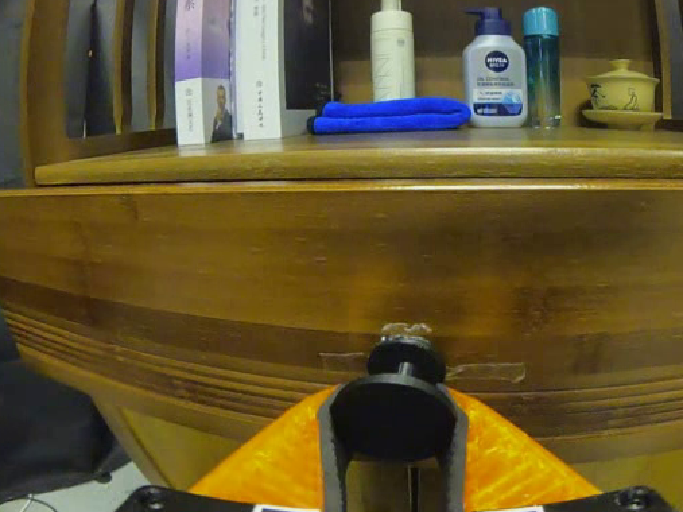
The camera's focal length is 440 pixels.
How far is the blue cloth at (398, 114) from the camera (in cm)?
37.7
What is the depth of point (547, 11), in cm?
37.0
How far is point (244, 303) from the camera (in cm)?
18.5
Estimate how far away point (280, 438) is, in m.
0.108
